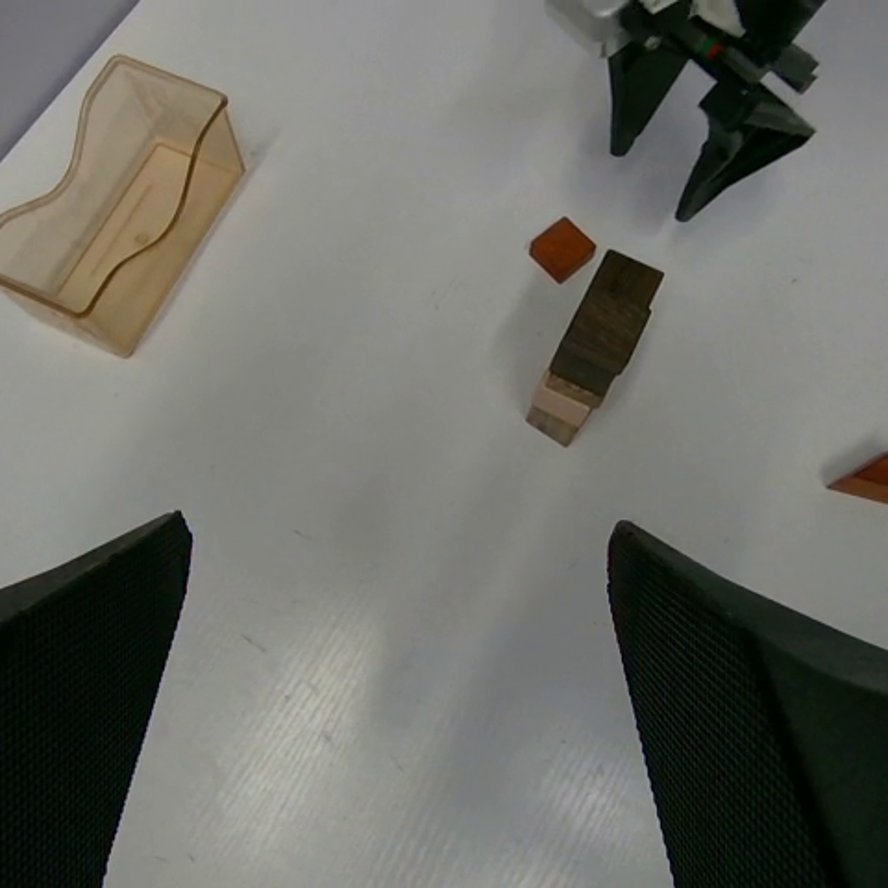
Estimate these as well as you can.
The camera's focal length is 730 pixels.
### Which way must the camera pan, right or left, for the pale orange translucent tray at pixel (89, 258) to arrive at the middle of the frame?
Left.

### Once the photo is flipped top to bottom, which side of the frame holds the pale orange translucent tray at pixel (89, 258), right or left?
Left.

